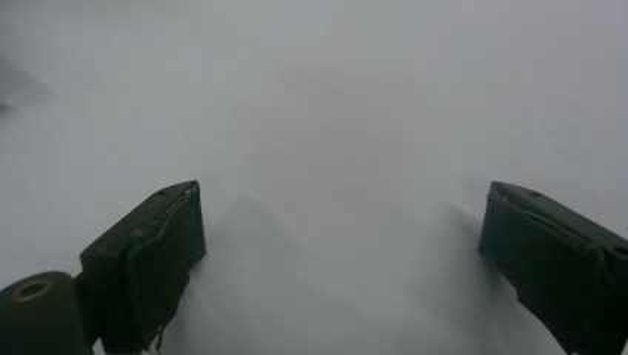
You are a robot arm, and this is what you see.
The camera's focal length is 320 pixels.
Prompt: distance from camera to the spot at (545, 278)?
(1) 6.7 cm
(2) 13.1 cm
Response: 1

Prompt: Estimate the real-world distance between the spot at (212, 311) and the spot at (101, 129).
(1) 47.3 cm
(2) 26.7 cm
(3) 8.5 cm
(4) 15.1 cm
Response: 3

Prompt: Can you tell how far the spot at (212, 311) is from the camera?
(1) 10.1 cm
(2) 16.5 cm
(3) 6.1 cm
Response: 1

